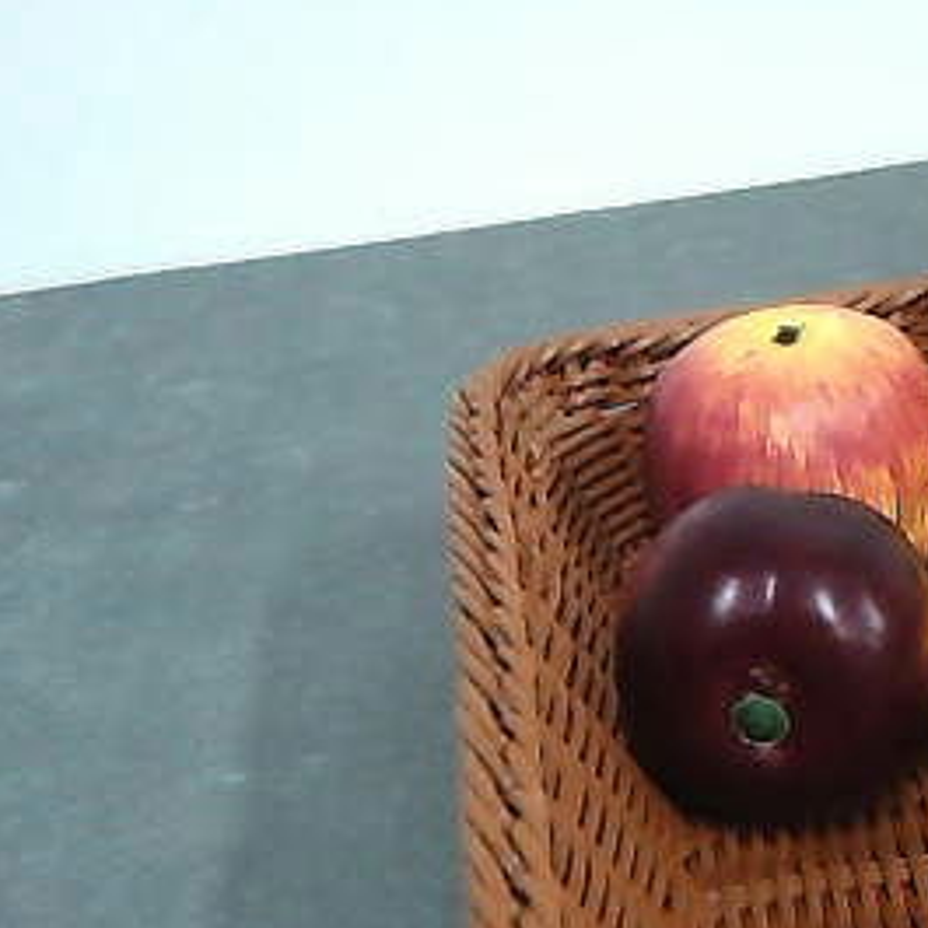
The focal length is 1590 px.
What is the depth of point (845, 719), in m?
0.295
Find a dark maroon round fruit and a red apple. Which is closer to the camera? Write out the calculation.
Dark maroon round fruit: at (782, 635), depth ≈ 29.0 cm
Red apple: at (796, 393), depth ≈ 33.8 cm
Compare the depths: 29.0 < 33.8
Answer: dark maroon round fruit
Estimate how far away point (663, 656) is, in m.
0.297
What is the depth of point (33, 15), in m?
0.621
